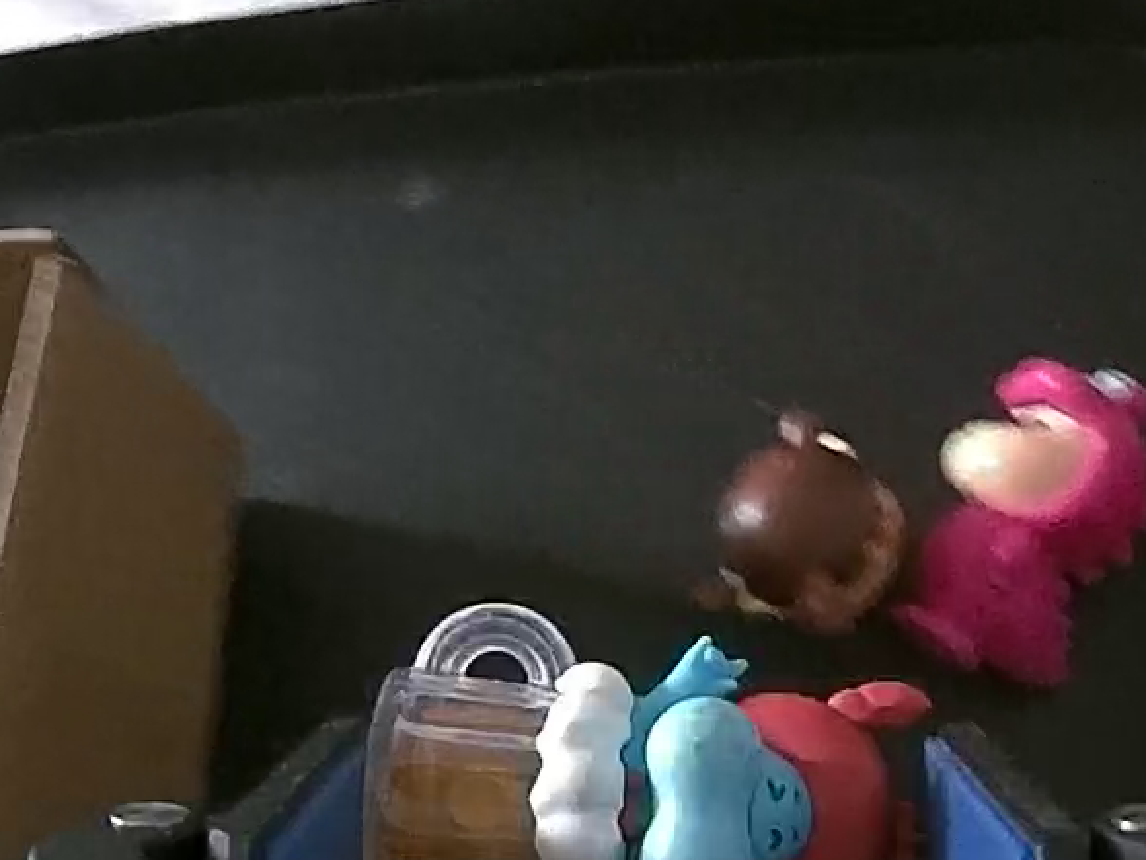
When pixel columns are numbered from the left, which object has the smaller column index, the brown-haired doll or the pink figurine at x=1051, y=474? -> The brown-haired doll
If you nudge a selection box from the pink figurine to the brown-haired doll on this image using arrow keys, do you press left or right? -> Left
